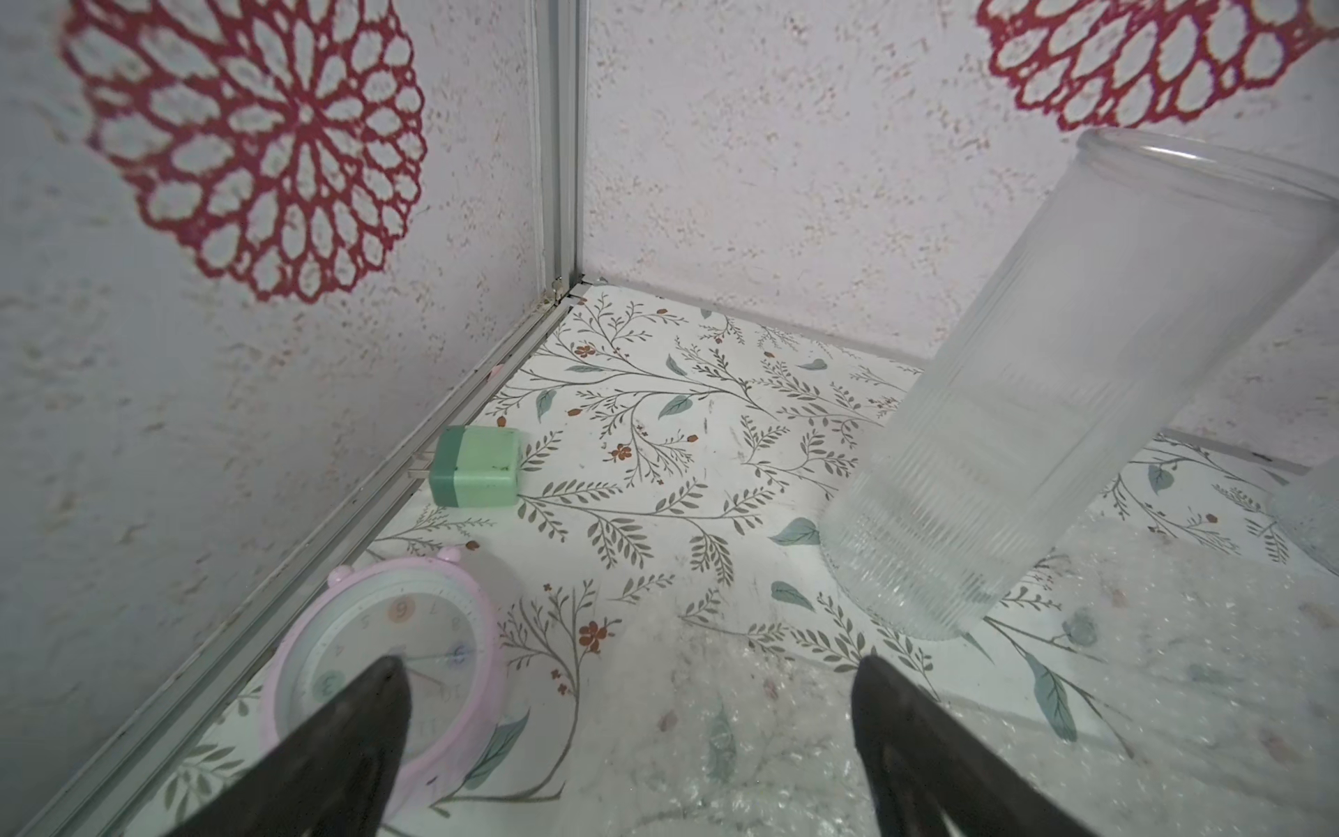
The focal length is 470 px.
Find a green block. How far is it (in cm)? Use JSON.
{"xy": [471, 478], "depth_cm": 24.7}
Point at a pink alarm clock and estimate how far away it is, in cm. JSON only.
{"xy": [411, 608], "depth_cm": 19.9}
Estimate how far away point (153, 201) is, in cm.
18.5
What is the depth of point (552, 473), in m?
0.284
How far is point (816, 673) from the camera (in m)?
0.215
